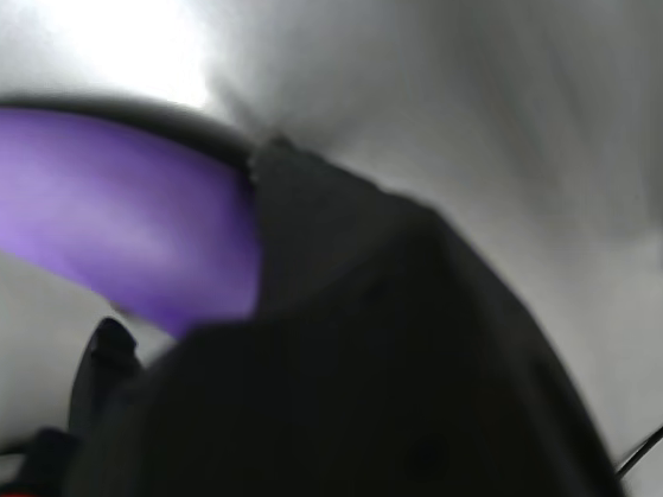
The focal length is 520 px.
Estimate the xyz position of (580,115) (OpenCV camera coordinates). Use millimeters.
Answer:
(73, -38, 129)

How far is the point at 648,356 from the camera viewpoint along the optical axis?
188 mm

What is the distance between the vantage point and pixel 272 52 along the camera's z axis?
0.115 meters

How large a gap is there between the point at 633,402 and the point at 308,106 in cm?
20.9

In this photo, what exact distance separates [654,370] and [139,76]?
0.239 meters

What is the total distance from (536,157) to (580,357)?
93mm

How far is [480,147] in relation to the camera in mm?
132

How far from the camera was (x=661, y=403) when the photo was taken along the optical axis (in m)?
0.210

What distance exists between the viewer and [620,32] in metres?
0.116

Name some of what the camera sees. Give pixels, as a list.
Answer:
- brinjal (106,222)

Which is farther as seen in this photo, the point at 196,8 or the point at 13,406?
the point at 13,406

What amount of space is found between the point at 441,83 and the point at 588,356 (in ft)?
0.424

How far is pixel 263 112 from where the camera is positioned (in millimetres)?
123

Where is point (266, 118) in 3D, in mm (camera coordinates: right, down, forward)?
(-16, -32, 123)

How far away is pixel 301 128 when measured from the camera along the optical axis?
0.412ft

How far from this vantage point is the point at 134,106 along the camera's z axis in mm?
118

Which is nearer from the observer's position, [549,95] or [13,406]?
[549,95]

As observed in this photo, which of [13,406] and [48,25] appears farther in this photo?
[13,406]
